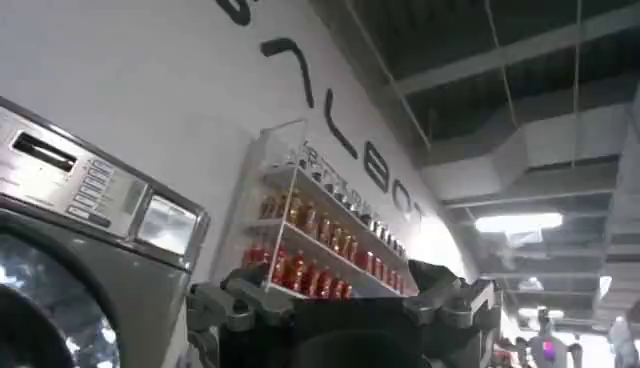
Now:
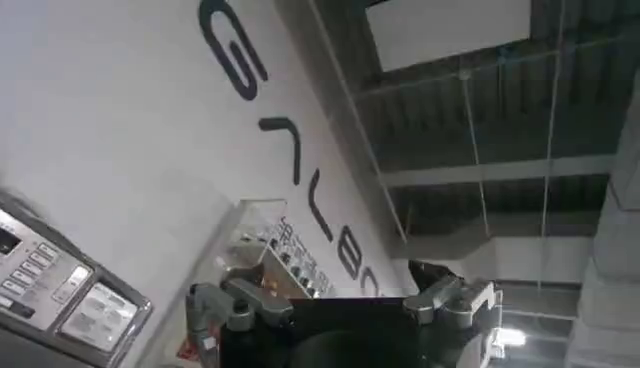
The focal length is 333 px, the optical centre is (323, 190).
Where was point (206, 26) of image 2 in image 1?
out of view
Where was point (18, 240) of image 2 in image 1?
[74, 158]
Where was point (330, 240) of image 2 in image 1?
[355, 157]
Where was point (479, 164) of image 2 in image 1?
[499, 46]
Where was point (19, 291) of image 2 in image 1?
[91, 204]
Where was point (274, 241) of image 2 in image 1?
[303, 162]
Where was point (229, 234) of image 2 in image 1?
[257, 165]
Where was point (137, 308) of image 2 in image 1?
[196, 217]
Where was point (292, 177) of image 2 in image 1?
[306, 101]
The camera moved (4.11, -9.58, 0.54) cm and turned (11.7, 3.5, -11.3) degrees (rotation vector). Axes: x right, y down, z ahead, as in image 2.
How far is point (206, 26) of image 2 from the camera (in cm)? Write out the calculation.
Match in image 1: out of view, so can't triangulate
Depth by eye ≈ 204.7 cm
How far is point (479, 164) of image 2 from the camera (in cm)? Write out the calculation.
Match in image 1: (499, 46)
Lens distortion: small
Corrected for the turn = (499, 46) rotated by (-11.7, -3.5, 11.3) degrees = (482, 155)
Shift in y = 155 − 164 = -9 px, too small to triangulate
Depth by eye ≈ 346.0 cm
